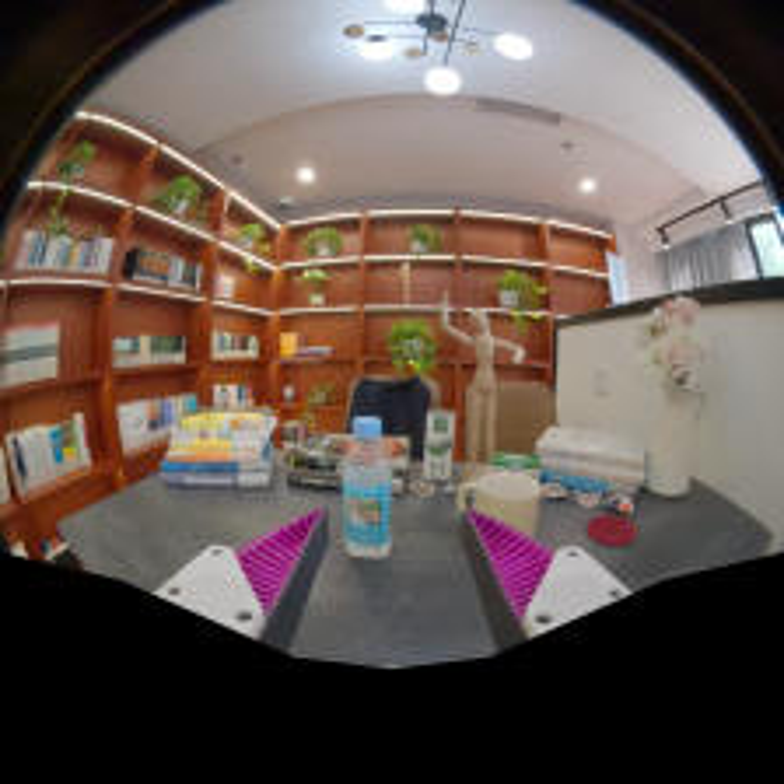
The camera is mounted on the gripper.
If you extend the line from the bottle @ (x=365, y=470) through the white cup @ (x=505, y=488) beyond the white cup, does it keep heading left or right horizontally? right
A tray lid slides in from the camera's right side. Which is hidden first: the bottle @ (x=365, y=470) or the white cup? the white cup
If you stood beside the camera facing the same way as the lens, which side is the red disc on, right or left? right
